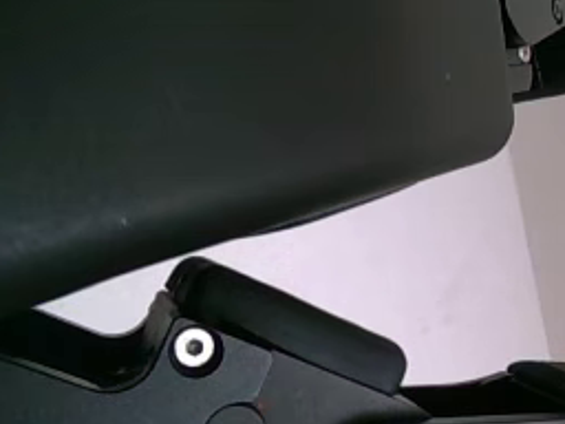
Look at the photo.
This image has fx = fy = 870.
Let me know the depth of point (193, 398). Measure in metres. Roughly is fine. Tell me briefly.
The camera sees point (193, 398) at a depth of 0.08 m.

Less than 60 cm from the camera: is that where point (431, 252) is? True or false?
true

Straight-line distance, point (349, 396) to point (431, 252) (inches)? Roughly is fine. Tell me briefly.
The real-world distance between point (349, 396) and point (431, 252) is approximately 12 in.

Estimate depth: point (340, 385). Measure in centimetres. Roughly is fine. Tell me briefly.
The distance from the camera to point (340, 385) is 8 cm.

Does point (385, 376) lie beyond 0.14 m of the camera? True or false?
false

